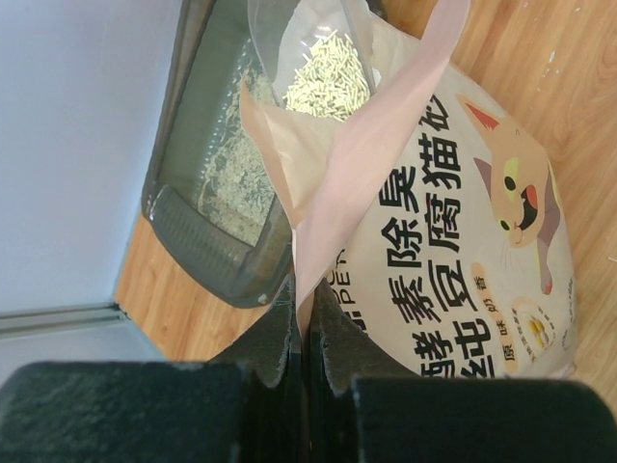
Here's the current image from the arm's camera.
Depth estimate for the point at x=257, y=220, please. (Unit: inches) 20.6 in
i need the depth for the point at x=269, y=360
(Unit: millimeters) 80 mm
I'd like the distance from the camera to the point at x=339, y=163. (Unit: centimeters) 12.8 cm
